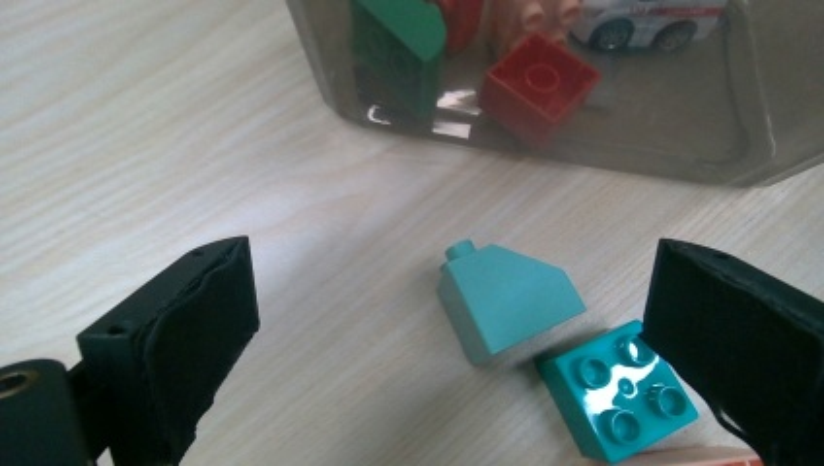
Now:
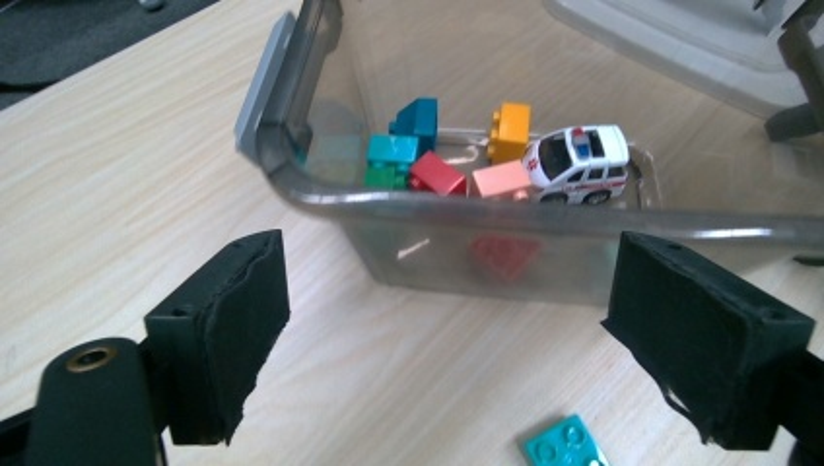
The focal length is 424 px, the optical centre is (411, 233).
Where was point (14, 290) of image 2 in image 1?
out of view
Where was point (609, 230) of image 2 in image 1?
moved
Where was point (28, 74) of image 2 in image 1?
out of view
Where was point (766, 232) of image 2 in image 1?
moved
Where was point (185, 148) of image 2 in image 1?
out of view
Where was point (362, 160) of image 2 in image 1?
out of view
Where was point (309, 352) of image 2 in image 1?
[231, 210]
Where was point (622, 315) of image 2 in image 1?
on the gripper
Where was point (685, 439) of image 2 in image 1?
hidden
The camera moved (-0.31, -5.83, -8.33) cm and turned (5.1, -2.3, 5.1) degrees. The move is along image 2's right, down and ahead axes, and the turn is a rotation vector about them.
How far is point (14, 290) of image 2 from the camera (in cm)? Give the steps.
In image 1: out of view, so can't triangulate
Estimated depth: about 27.5 cm
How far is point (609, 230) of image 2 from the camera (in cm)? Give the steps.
In image 1: it moved, so can't triangulate
Estimated depth: about 13.6 cm
